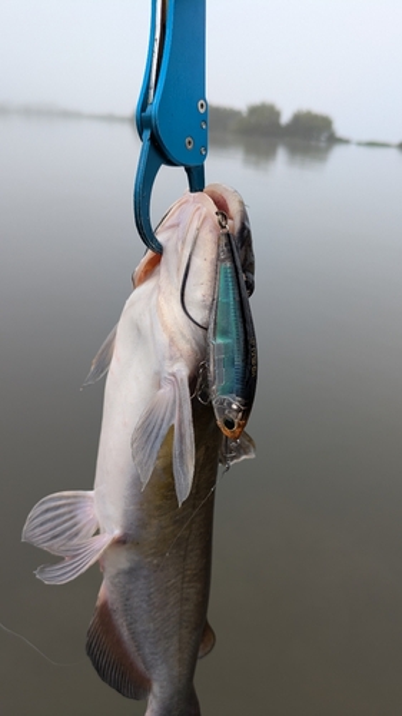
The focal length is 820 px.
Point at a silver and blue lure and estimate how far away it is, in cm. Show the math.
Position in the image: (232, 341)
Opposite edges: (223, 212), (232, 444)
Size in pixels = √((232 - 223)² + (444 - 212)²) = 232 px
Physical size ≈ 10.8 cm
Depth = focal length · physical size / size in pixels = 820 · 10.8 / 232 = 38.2 cm
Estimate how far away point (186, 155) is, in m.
0.400
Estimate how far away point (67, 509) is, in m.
0.473
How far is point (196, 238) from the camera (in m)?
0.405
